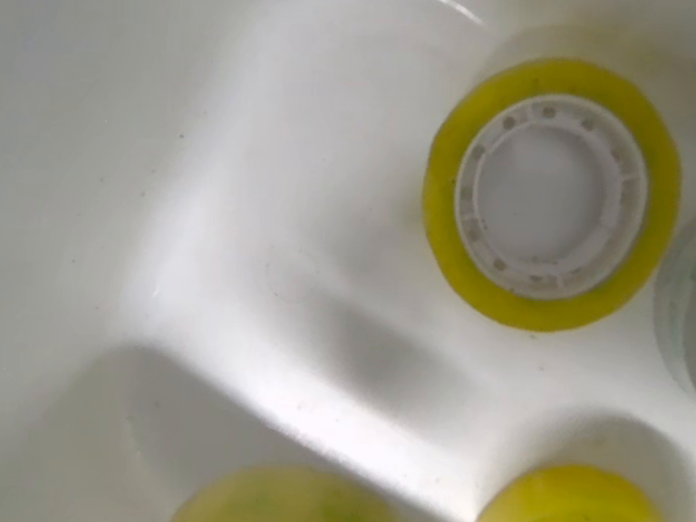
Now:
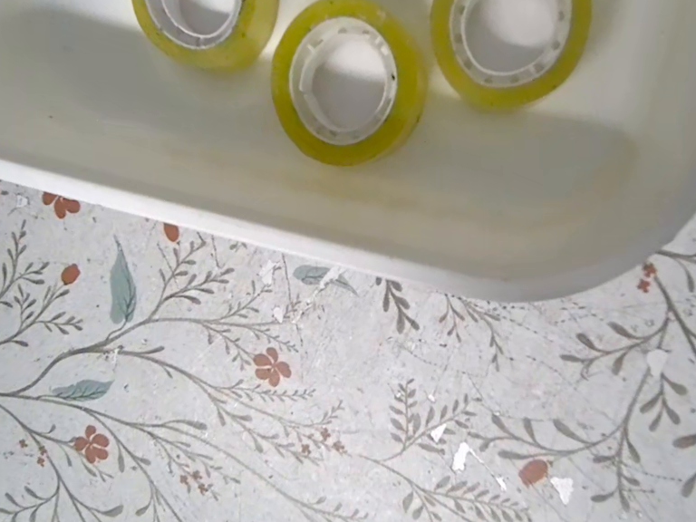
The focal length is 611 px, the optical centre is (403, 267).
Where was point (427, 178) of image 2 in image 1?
out of view
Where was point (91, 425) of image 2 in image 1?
out of view
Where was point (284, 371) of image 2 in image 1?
out of view
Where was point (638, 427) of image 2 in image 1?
out of view
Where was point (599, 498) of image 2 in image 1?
out of view
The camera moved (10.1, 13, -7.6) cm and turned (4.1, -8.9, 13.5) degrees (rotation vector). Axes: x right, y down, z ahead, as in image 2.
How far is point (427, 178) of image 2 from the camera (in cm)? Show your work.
Match in image 1: out of view, so can't triangulate
Depth ≈ 20.7 cm
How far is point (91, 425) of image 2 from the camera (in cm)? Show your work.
Match in image 1: out of view, so can't triangulate
Depth ≈ 25.3 cm
